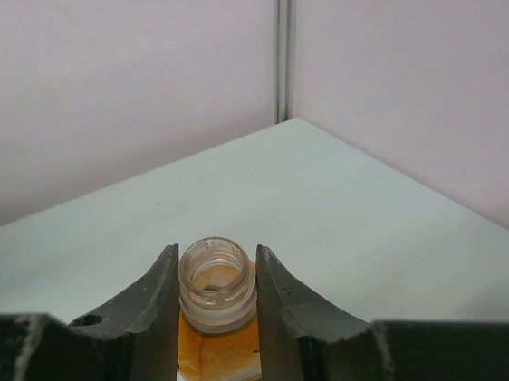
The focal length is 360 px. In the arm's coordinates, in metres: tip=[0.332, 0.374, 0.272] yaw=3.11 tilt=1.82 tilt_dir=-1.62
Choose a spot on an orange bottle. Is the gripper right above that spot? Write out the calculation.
Orange bottle: at (220, 364)
Going straight down, the gripper lands at: (220, 254)
Gap right in the picture ~ -0.003 m
Gap up in the picture ~ -0.027 m
Picture right, in the arm's axes = (cos(yaw), sin(yaw)) = (cos(3.11), sin(3.11)) = (-1.000, 0.032)
Picture up, in the arm's axes = (-sin(yaw), cos(yaw)) = (-0.032, -1.000)
Move = gap right * picture right + gap up * picture up = -0.003 * (-1.000, 0.032) + (-0.027) * (-0.032, -1.000) = (0.004, 0.027) m
Target = tip + move = (0.332, 0.374) + (0.004, 0.027) = (0.336, 0.401) m
Distance to move = sqrt(0.004**2 + 0.027**2) = 0.027 m
Lined up (within 0.02 m)? 0.027 >= 0.02, so no
